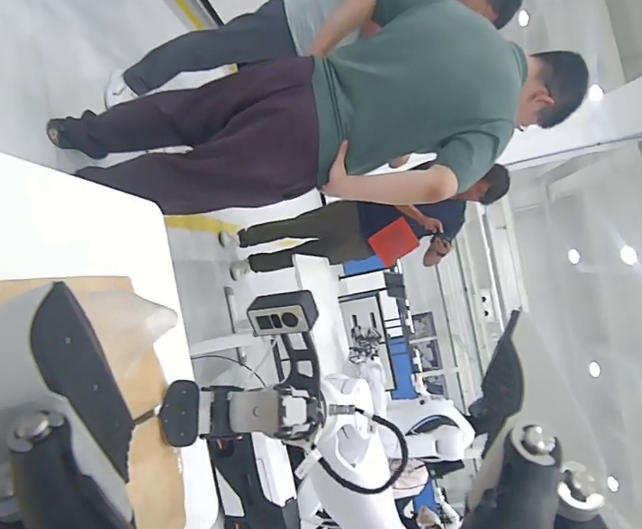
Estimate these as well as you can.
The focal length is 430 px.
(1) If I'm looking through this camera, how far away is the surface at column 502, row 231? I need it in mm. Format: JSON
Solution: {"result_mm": 5784}
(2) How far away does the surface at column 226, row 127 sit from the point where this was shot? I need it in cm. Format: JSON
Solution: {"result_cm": 118.9}
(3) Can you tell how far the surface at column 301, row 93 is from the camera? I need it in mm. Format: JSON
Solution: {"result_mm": 1143}
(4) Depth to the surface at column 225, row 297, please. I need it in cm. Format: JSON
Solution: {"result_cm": 256.0}
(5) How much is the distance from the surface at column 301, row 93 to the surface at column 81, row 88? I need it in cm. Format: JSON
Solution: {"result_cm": 102.2}
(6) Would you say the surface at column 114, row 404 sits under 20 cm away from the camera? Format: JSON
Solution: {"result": true}
